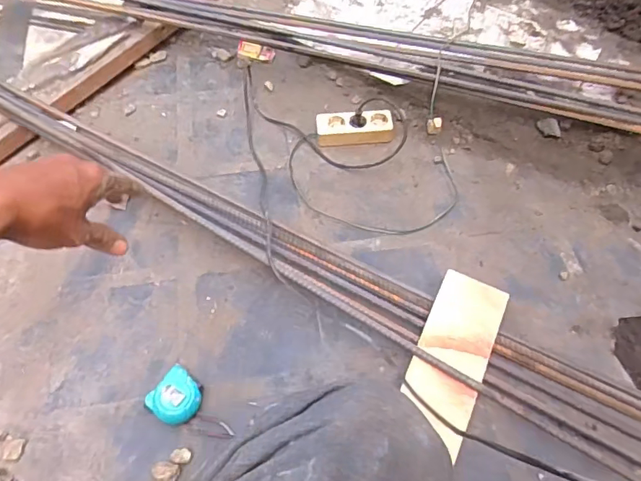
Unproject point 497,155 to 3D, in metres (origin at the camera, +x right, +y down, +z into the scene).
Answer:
(0.358, -0.171, 0.989)

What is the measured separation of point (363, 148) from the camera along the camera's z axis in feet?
3.292

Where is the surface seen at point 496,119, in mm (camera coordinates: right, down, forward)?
(368, -253, 1021)

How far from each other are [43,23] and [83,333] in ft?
2.760

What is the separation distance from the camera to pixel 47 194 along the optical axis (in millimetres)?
346

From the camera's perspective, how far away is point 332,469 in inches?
11.28

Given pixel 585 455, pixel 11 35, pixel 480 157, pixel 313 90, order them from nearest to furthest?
pixel 585 455, pixel 480 157, pixel 313 90, pixel 11 35

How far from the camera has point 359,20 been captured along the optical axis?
1184 mm

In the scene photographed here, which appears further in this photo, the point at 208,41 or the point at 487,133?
the point at 208,41

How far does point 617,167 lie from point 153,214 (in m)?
0.893

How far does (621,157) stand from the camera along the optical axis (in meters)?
0.948

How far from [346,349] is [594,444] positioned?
37.8 cm

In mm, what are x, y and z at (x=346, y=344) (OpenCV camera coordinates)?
(42, 165, 785)

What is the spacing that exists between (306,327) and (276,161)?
1.189ft

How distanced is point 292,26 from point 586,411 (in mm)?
983

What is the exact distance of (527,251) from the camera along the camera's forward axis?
34.27 inches

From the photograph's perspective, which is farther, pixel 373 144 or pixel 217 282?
pixel 373 144

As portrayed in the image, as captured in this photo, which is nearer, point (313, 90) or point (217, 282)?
point (217, 282)

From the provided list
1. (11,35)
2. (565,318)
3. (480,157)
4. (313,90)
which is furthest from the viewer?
(11,35)

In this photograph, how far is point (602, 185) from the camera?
3.061 feet

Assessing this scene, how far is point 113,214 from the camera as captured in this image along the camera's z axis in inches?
36.80

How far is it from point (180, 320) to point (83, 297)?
172mm

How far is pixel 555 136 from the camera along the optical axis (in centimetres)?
98.6
